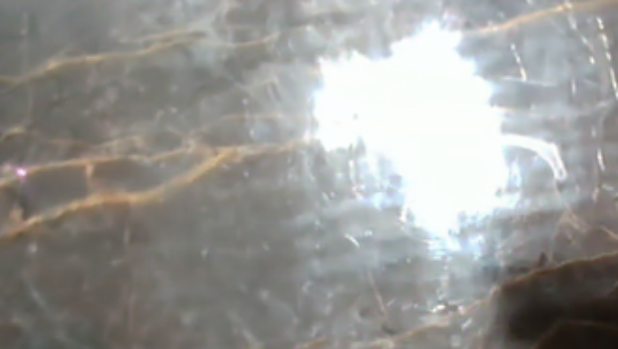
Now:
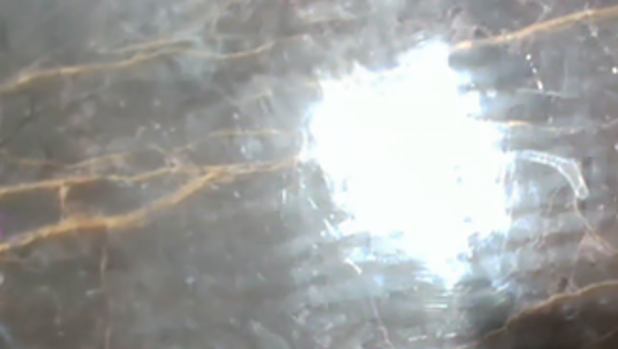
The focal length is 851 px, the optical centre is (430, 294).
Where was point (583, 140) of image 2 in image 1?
[562, 126]
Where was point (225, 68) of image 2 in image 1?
[235, 57]
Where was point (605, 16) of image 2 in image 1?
[584, 9]
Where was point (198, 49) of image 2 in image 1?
[211, 39]
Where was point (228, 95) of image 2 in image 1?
[238, 81]
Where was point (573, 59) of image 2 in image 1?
[554, 49]
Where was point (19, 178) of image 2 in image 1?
[49, 157]
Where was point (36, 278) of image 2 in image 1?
[66, 248]
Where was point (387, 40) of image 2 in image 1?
[383, 31]
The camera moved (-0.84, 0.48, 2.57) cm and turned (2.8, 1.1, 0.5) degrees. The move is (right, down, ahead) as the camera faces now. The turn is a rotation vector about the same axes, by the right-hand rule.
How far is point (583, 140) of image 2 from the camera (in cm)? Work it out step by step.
Match in image 1: (562, 126)
Lens distortion: small
Corrected for the turn = (562, 126) rotated by (-2.8, -1.1, -0.5) degrees = (543, 168)
Disparity in x = 543 - 583 = -40 px
Pixels from centre = 543 - 430 = 113 px
Depth = (focal length * move right - pixels from centre * move ahead) / disparity = (851 * (-0.84) - 113 * 2.57) / (-40) = (-714.84 - 290.41) / (-40) = -1005.25 / (-40) = 25.1 cm
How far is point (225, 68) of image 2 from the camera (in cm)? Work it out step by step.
Match in image 1: (235, 57)
Lens distortion: small
Corrected for the turn = (235, 57) rotated by (-2.8, -1.1, -0.5) degrees = (218, 102)
Disparity in y = 102 - 68 = 34 px
Pixels from centre = 102 - 294 = -192 px
Depth = (focal length * move down - pixels from centre * move ahead) / disparity = (851 * 0.48 - (-192) * 2.57) / 34 = (408.48 - (-493.44)) / 34 = 901.92 / 34 = 26.5 cm
